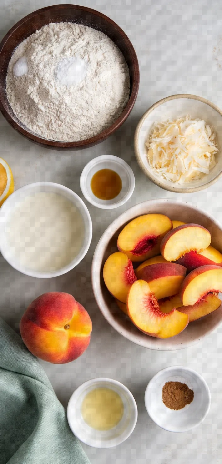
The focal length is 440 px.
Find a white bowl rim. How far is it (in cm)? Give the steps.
Location: (111, 383)
Endpoints: (99, 447), (105, 377)
Apparent size = √((105 − 99)² + (447 − 377)²) = 70 px
Physical size ≈ 7.6 cm
Distance = focal length × physical size ÷ apparent size = 440 × 7.6 ÷ 70 = 47.8 cm
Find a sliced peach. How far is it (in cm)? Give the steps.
Location: (153, 313)
Endpoints: (128, 292), (177, 333)
Apparent size = √((177 − 128)² + (333 − 292)²) = 64 px
Physical size ≈ 6.4 cm
Distance = focal length × physical size ÷ apparent size = 440 × 6.4 ÷ 64 = 44.0 cm
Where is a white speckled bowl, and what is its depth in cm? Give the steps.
Location: (102, 435)
Endpoints: (67, 406), (135, 423)
Apparent size = √((135 − 67)² + (423 − 406)²) = 70 px
Physical size ≈ 7.8 cm
Distance = focal length × physical size ÷ apparent size = 440 × 7.8 ÷ 70 = 49.0 cm
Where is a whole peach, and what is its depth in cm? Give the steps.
Location: (56, 328)
Endpoints: (33, 301), (79, 355)
Apparent size = √((79 − 33)² + (355 − 301)²) = 71 px
Physical size ≈ 7.2 cm
Distance = focal length × physical size ÷ apparent size = 440 × 7.2 ÷ 71 = 44.6 cm
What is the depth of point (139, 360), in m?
0.527
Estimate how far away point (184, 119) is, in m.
0.504
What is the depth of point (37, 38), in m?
0.486
